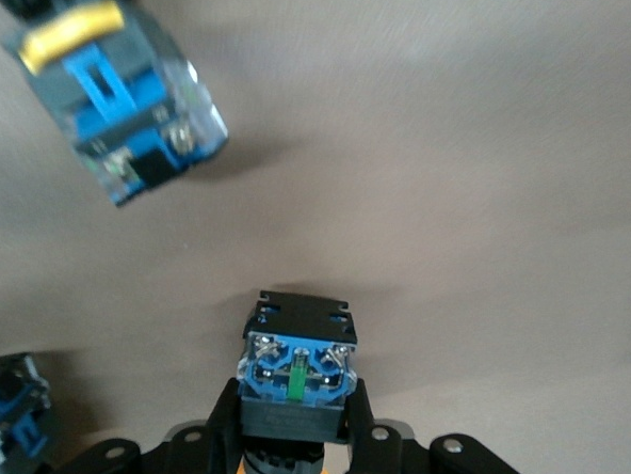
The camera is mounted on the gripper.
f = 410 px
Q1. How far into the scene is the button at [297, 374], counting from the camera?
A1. 13.3 cm

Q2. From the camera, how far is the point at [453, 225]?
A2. 15.0 cm

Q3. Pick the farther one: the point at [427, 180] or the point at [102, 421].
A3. the point at [102, 421]

